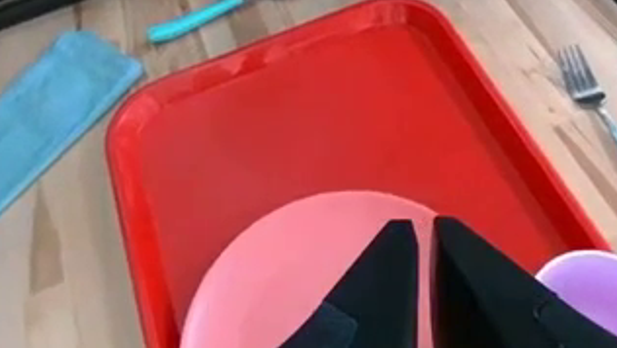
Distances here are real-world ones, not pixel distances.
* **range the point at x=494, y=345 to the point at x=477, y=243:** 29 mm
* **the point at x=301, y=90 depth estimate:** 624 mm
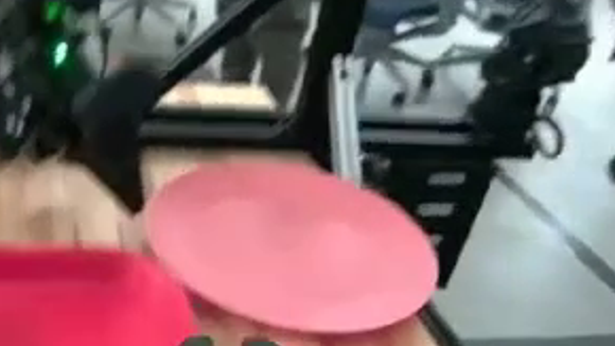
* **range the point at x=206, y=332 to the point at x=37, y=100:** 219 mm
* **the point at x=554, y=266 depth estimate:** 2385 mm
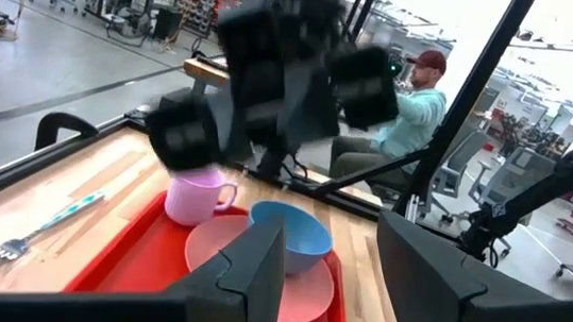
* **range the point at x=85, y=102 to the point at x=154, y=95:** 828 mm
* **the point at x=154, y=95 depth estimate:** 3632 mm
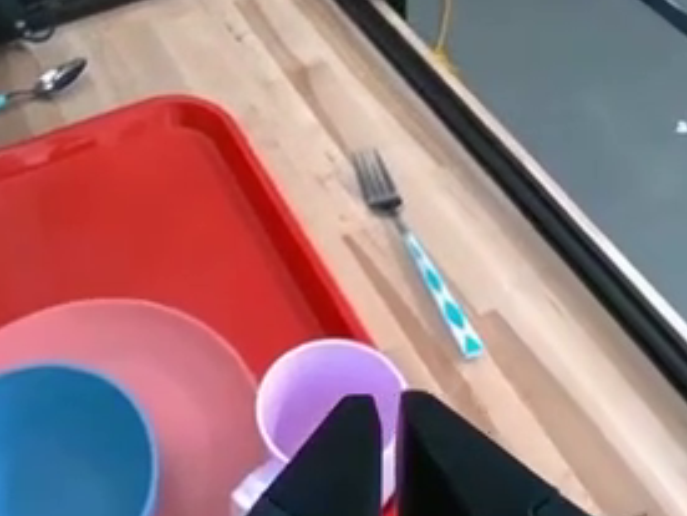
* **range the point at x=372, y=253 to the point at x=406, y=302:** 54 mm
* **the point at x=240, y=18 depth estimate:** 837 mm
